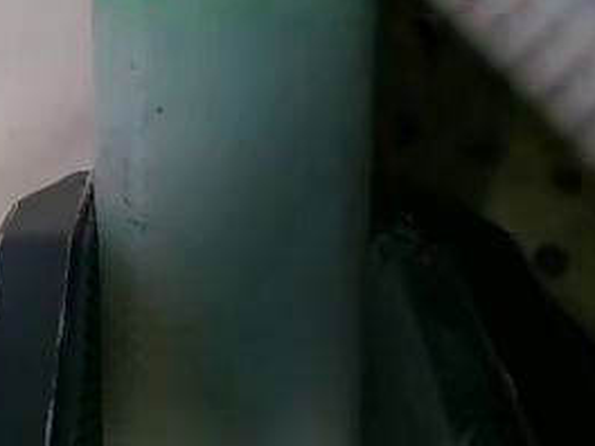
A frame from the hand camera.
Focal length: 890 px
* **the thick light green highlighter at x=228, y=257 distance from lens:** 7.8 centimeters
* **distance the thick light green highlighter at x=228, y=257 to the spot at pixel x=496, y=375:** 2.4 centimeters
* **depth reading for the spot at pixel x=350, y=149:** 7.9 centimeters
